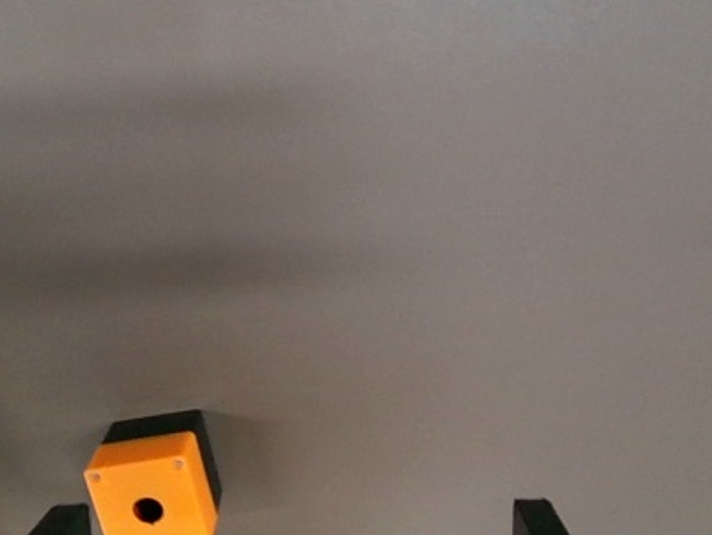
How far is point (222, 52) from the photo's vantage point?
46.2 centimetres

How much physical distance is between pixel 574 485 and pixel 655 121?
0.293 meters

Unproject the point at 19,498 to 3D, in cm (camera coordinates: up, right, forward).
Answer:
(-18.5, -27.0, 57.1)

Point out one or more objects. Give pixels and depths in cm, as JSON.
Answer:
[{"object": "orange box", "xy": [152, 493], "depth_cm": 49.8}]

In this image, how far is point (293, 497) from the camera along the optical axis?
57.7cm

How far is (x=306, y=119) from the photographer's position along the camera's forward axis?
47.8 centimetres

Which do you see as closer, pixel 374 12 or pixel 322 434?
pixel 374 12

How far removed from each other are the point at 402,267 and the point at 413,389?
9.9 cm

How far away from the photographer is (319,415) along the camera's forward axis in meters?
0.553

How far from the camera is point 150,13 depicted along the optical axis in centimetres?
45.3

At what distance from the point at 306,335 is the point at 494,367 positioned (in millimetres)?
144

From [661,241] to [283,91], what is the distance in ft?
0.941

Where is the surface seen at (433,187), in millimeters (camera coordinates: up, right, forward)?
(55, 54, 496)

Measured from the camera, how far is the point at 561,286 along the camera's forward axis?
1.714 ft

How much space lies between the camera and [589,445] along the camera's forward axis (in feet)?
1.863

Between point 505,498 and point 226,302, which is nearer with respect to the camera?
point 226,302

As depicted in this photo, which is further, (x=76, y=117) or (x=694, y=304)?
(x=694, y=304)

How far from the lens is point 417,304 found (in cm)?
52.4
